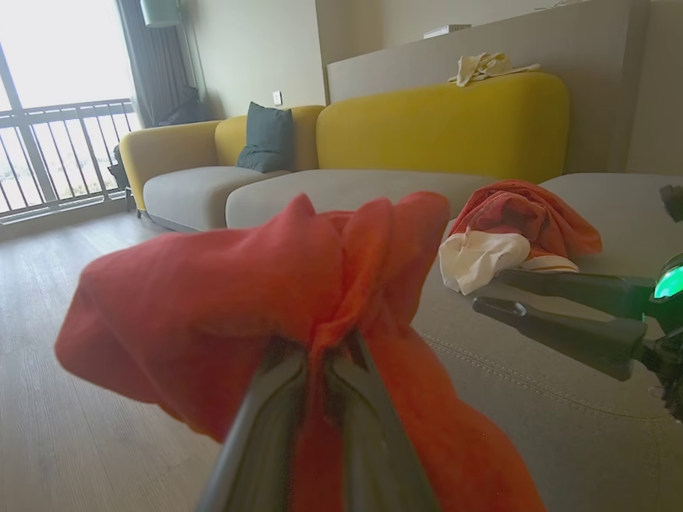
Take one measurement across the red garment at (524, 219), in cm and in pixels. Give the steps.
Actual size ≈ 19.1 cm
Endpoints: (467, 202), (600, 243)
Apparent size = sqrt((600 - 467)^2 + (243 - 202)^2) = 139 px
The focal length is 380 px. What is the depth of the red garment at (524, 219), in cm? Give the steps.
Distance = focal length * actual size / apparent size = 380 * 19.1 / 139 = 52.2 cm
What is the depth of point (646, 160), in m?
1.358
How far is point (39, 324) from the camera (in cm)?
139.6
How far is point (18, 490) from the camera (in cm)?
72.0
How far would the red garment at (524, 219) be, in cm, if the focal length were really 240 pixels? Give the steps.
Distance = focal length * actual size / apparent size = 240 * 19.1 / 139 = 33.0 cm
